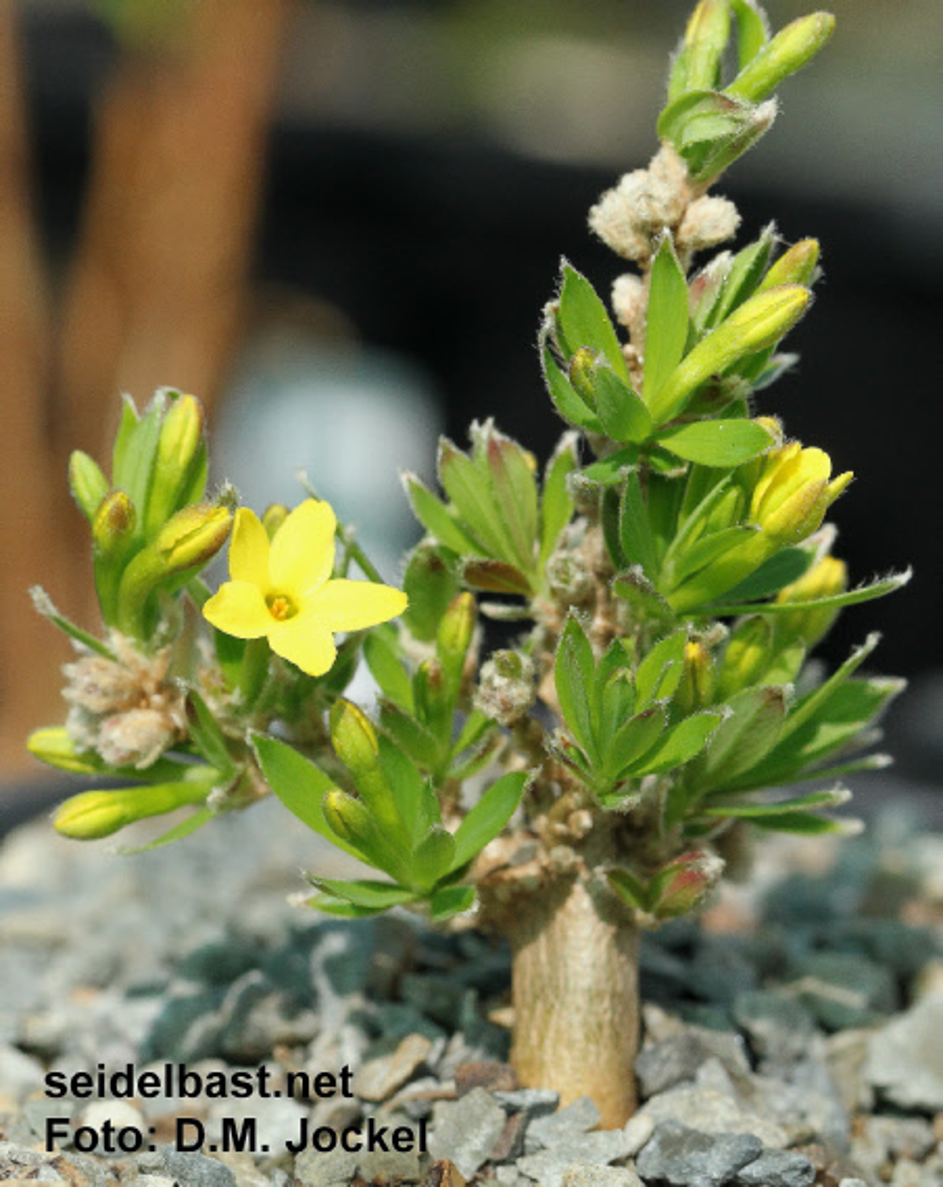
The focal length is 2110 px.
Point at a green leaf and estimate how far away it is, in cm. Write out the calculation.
Pixel: (823, 601)
Opposite edges: (710, 612), (908, 580)
Span in pixels = sqrt((908 - 710)^2 + (612 - 580)^2) = 201 px
Actual span ≈ 1.3 cm
Distance from the camera = focal length * actual span / span in pixels = 2110 * 1.3 / 201 = 13.6 cm
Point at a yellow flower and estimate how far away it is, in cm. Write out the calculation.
Pixel: (295, 589)
Opposite edges: (230, 558), (374, 624)
Span in pixels = sqrt((374 - 230)^2 + (624 - 558)^2) = 158 px
Actual span ≈ 1.0 cm
Distance from the camera = focal length * actual span / span in pixels = 2110 * 1.0 / 158 = 13.4 cm
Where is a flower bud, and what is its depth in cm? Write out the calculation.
Pixel: (733, 343)
Opposite edges: (651, 409), (806, 288)
Span in pixels = sqrt((806 - 651)^2 + (409 - 288)^2) = 197 px
Actual span ≈ 1.2 cm
Distance from the camera = focal length * actual span / span in pixels = 2110 * 1.2 / 197 = 12.9 cm
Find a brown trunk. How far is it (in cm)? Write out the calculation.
Pixel: (576, 998)
Opposite edges: (564, 881), (603, 1125)
Span in pixels = sqrt((603 - 564)^2 + (1125 - 881)^2) = 247 px
Actual span ≈ 1.8 cm
Distance from the camera = focal length * actual span / span in pixels = 2110 * 1.8 / 247 = 15.4 cm
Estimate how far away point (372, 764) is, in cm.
13.7
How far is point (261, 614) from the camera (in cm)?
13.4
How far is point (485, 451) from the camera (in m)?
0.145
